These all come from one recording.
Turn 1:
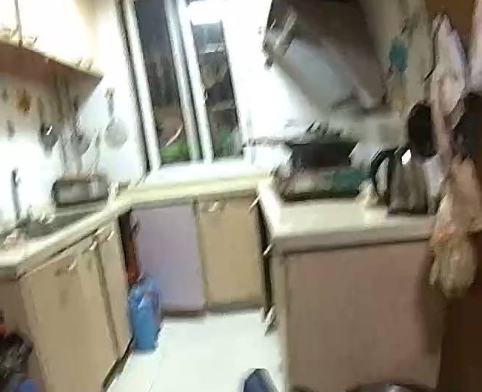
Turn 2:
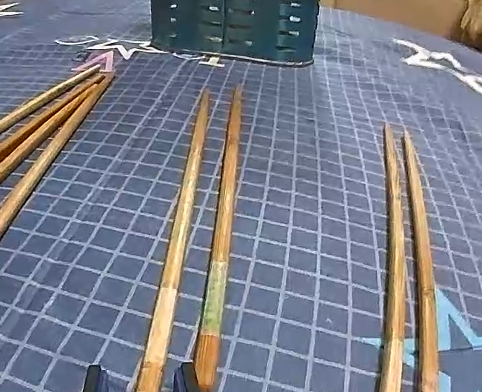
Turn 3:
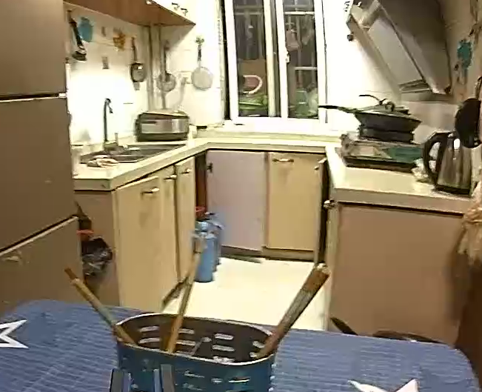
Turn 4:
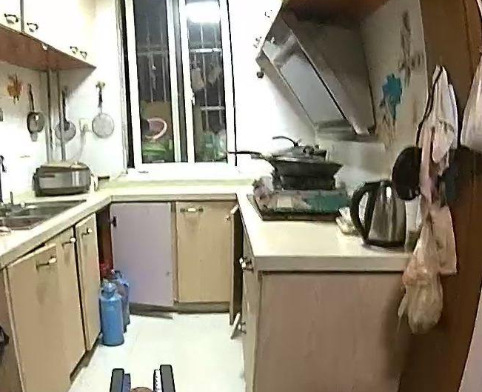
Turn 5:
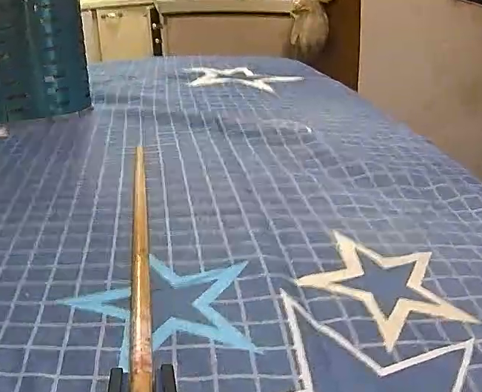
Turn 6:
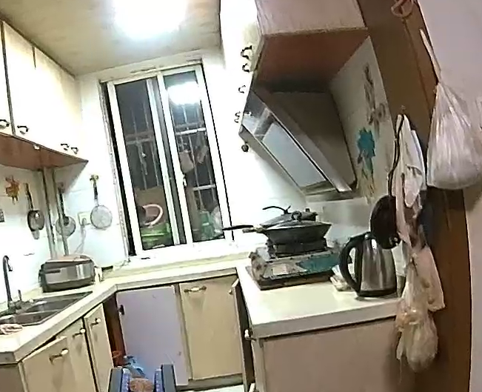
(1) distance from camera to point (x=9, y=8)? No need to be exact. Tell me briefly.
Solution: Point (x=9, y=8) appears at a camera distance of 2.0 metres.
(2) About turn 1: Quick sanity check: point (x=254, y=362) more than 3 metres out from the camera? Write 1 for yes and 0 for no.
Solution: 0
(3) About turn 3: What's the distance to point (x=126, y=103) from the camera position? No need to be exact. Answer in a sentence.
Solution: The estimated depth of point (x=126, y=103) from the camera is 3.0 metres.
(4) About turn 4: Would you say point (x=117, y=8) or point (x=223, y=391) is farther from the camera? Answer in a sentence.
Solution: Between point (x=223, y=391) and point (x=117, y=8), the one that lies farther from the camera is point (x=117, y=8).
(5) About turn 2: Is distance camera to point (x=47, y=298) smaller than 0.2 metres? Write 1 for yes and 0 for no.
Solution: 1
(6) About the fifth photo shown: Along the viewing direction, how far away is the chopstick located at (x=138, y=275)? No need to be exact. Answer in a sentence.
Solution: The distance from the camera to the chopstick located at (x=138, y=275) is 0.2 metres.
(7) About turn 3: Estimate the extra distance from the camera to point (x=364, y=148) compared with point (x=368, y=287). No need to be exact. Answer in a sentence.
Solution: Along the depth axis, point (x=364, y=148) lies beyond point (x=368, y=287) by 0.5 metres.
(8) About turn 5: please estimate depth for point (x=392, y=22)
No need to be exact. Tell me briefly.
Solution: Looking through the camera, point (x=392, y=22) is about 1.3 metres away.
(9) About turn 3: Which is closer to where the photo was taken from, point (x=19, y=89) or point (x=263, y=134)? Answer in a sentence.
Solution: The nearer to the camera, of point (x=19, y=89) and point (x=263, y=134), is point (x=19, y=89).
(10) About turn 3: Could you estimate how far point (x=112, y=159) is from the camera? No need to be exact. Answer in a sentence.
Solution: From where the picture was taken, point (x=112, y=159) is about 2.1 metres away.
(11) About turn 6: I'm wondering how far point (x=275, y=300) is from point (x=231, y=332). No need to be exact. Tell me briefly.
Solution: The 3D distance between point (x=231, y=332) and point (x=275, y=300) comes to 1.2 metres.
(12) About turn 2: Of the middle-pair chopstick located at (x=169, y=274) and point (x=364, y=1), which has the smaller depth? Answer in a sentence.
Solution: The middle-pair chopstick located at (x=169, y=274) and point (x=364, y=1) differ in depth, and the closer of them is the middle-pair chopstick located at (x=169, y=274).
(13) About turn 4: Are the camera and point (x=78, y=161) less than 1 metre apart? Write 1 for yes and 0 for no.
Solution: 0
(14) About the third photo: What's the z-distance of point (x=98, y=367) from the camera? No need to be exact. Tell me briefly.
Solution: Looking through the camera, point (x=98, y=367) is about 0.6 metres away.
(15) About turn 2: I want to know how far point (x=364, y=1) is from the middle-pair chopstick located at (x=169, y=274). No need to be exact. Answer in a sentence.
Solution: The distance of point (x=364, y=1) from the middle-pair chopstick located at (x=169, y=274) is about 1.5 metres.
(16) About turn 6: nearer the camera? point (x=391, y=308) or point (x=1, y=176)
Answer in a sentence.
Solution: Out of point (x=391, y=308) and point (x=1, y=176), closest to the camera is point (x=391, y=308).
